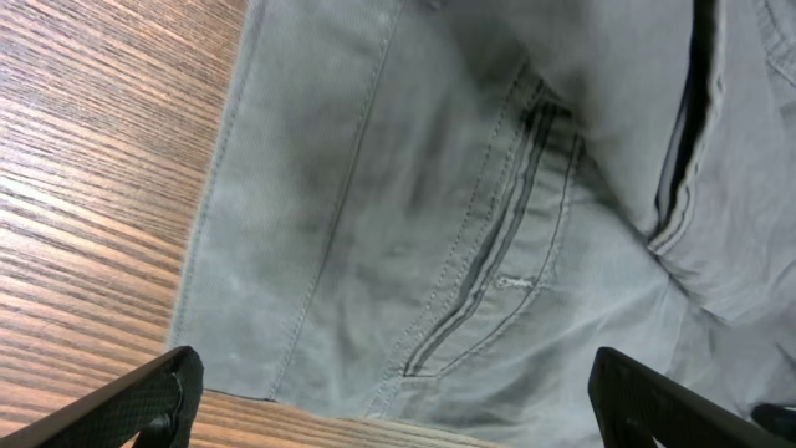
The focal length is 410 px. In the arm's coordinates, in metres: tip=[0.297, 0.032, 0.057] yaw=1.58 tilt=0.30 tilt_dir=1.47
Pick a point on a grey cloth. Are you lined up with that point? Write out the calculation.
Grey cloth: at (440, 243)
Where the gripper would land: (341, 226)
Offset right in the image: about 0.043 m
Offset up in the image: about -0.014 m
Image right, in the arm's axes = (cos(yaw), sin(yaw)) = (cos(1.58), sin(1.58)) = (-0.009, 1.000)
Image up, in the arm's axes = (-sin(yaw), cos(yaw)) = (-1.000, -0.009)
Move = offset right * image right + offset up * image up = 0.043 * (-0.009, 1.000) + (-0.014) * (-1.000, -0.009) = (0.014, 0.043) m
Goal = tip + move = (0.297, 0.032) + (0.014, 0.043) = (0.311, 0.075) m
Length of the move = sqrt(0.014^2 + 0.043^2) = 0.045 m
Lined up (within 0.02 m)? 0.045 >= 0.02, so no
